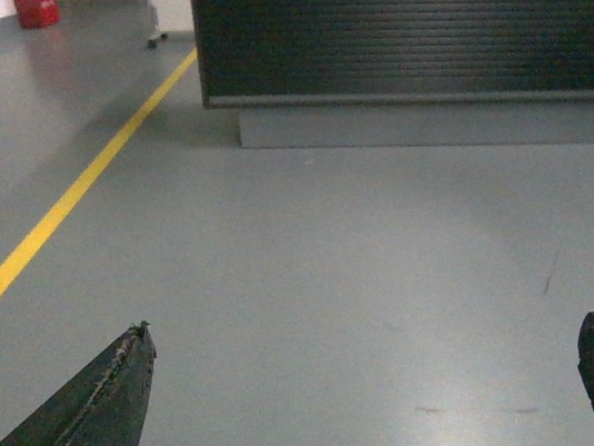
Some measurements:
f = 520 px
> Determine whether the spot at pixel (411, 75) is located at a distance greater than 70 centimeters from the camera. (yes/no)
Yes.
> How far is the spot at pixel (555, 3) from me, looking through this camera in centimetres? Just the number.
139
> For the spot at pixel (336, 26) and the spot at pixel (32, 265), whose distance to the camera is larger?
spot at pixel (336, 26)
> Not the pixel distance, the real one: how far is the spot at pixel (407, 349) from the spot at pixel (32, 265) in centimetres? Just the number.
83
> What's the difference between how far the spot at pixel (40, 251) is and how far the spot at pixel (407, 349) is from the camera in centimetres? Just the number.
33
